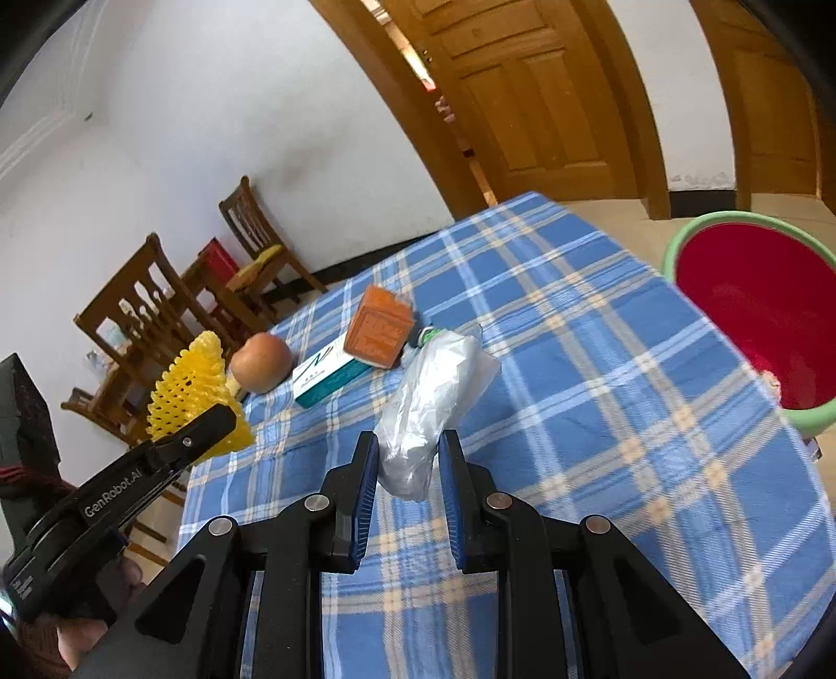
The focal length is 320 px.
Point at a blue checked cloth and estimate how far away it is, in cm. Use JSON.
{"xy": [619, 409], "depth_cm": 15.5}
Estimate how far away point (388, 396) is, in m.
0.261
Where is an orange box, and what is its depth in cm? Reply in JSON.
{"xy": [381, 324], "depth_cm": 25.1}
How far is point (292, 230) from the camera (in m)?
1.740
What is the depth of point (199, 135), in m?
1.256
